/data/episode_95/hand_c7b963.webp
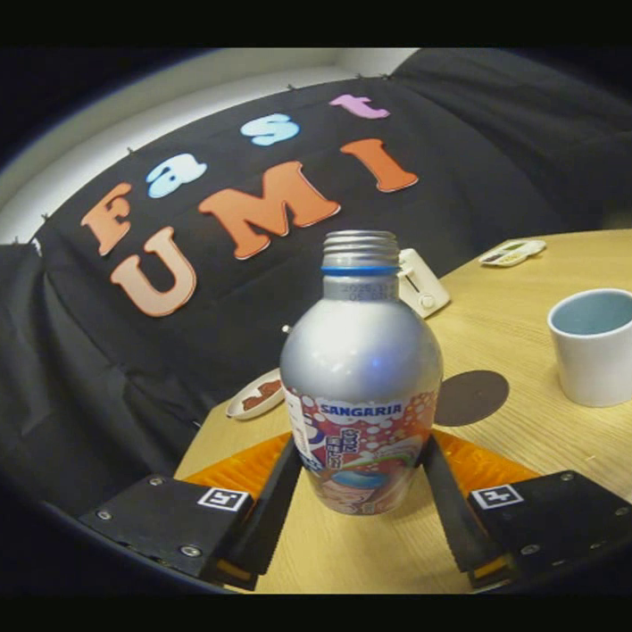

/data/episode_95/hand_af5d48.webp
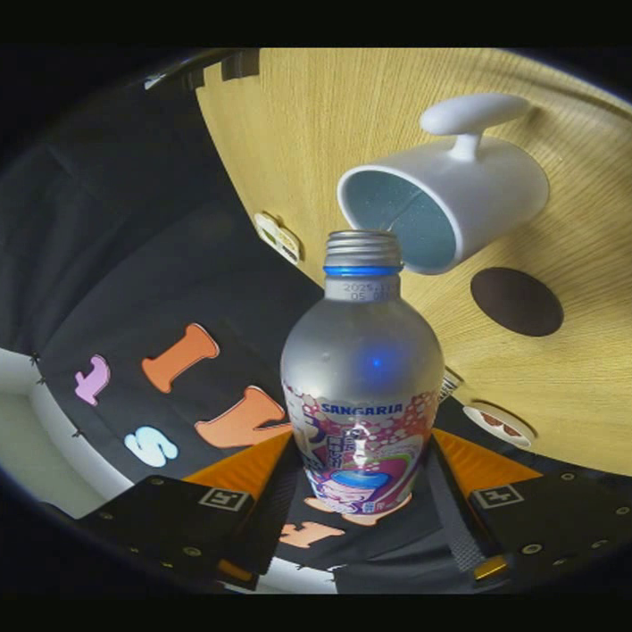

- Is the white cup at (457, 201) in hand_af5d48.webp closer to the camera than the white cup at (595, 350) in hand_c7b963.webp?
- yes
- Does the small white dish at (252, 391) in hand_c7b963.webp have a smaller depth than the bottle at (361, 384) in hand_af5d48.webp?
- no
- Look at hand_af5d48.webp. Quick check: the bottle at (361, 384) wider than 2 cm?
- yes
